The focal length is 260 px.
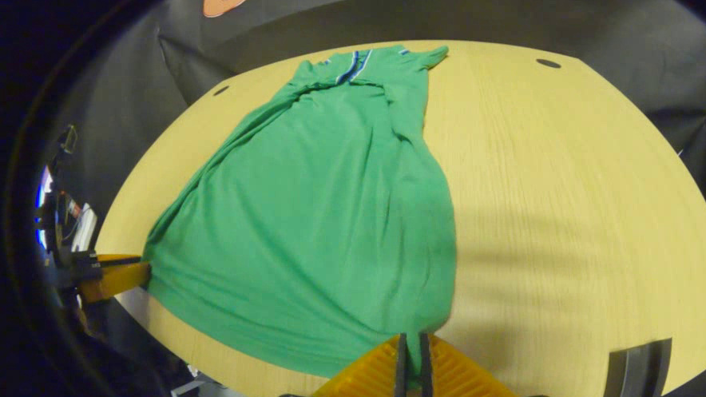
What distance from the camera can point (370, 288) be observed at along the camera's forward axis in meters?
0.15

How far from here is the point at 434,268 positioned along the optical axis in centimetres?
15.1

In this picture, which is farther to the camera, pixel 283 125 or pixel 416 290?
pixel 283 125

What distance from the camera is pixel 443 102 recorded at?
0.916ft

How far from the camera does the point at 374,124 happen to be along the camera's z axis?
268mm

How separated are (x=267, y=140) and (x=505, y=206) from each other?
273mm

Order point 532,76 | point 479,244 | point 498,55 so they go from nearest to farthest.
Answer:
point 479,244 → point 532,76 → point 498,55

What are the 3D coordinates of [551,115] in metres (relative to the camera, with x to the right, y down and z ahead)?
(0.230, -0.129, 0.228)

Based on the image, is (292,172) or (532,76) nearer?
(292,172)

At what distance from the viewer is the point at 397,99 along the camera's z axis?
0.29 meters

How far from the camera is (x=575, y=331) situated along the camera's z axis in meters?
0.09

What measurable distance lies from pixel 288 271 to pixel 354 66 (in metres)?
0.38

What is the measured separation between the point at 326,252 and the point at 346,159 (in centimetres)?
10.3

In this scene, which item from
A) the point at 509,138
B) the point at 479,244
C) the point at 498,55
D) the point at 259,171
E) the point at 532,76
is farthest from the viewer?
the point at 498,55

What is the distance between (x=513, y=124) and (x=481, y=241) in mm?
170

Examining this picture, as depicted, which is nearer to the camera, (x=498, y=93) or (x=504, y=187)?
(x=504, y=187)

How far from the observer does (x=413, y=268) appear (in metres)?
0.15

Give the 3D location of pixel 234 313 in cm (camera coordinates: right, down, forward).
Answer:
(-10.0, 9.5, 16.7)

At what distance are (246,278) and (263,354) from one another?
0.222ft

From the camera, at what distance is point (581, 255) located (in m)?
0.12

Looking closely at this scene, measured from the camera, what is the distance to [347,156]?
0.24 metres

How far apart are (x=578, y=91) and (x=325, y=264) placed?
46.3 cm

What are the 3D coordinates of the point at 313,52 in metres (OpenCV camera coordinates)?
(-0.146, -0.481, 0.624)
